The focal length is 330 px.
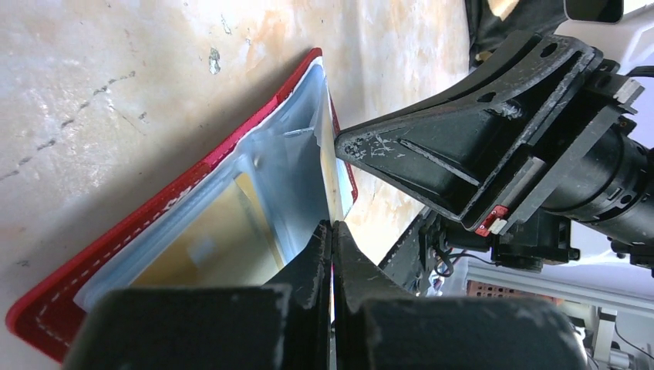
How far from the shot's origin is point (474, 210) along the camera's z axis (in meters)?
0.18

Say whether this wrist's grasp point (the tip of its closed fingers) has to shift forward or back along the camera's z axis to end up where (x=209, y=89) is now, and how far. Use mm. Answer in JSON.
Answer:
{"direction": "back", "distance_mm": 28}

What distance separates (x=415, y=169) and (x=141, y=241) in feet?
0.44

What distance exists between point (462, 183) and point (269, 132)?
0.11 metres

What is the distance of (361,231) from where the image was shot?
0.828ft

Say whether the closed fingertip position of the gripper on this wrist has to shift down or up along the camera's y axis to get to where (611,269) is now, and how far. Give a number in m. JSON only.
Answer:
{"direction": "down", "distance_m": 0.150}

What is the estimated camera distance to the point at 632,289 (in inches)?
26.12

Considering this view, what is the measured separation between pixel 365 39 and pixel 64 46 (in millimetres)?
184

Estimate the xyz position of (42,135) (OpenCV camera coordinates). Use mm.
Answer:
(-70, -12, 80)

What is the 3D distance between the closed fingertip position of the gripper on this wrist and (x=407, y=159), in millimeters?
61

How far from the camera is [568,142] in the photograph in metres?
0.15

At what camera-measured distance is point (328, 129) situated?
176 mm

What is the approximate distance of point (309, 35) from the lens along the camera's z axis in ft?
0.56

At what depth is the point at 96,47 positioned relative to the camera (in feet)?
0.29

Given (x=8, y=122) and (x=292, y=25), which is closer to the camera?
(x=8, y=122)

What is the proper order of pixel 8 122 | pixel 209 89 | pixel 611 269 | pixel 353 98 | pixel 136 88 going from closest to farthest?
pixel 8 122 < pixel 136 88 < pixel 209 89 < pixel 353 98 < pixel 611 269

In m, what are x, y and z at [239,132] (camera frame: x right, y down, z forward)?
(-0.036, -0.021, 0.130)

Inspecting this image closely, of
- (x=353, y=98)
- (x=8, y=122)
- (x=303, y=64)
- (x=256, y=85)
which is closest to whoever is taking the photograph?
(x=8, y=122)

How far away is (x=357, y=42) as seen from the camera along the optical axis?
0.716 feet

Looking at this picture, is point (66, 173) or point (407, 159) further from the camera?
point (407, 159)

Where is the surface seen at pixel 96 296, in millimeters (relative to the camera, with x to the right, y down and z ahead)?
(-63, 30, 88)

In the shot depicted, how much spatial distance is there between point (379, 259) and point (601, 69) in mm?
200

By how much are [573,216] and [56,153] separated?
0.24 meters

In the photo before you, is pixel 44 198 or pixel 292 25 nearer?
pixel 44 198

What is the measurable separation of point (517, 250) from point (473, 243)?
5.8cm

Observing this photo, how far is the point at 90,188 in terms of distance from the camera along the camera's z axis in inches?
3.55

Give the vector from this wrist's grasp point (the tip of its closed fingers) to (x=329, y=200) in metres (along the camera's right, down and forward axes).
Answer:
(-0.001, -0.012, 0.018)
